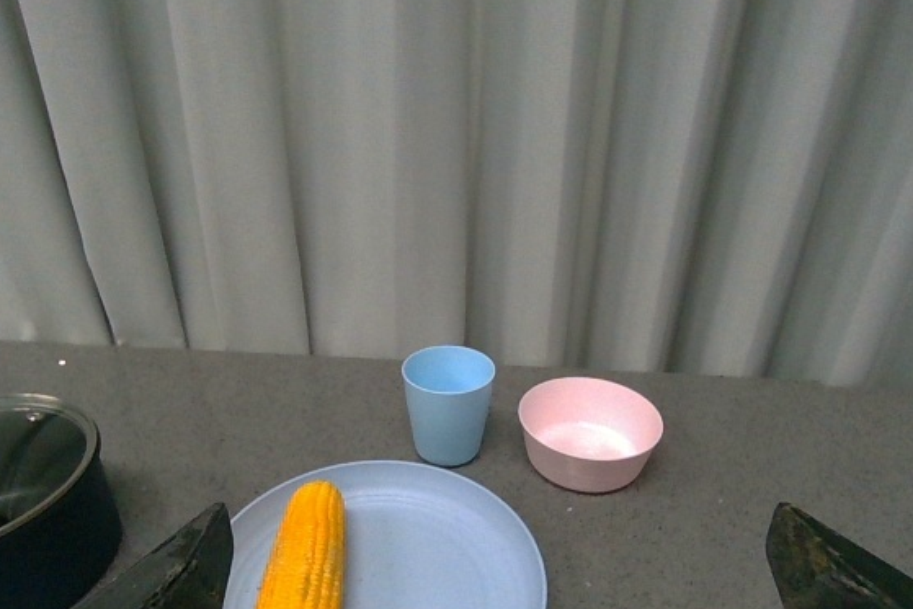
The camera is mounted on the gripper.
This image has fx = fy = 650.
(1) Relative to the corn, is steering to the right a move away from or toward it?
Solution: away from
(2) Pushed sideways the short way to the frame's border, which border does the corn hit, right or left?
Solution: left
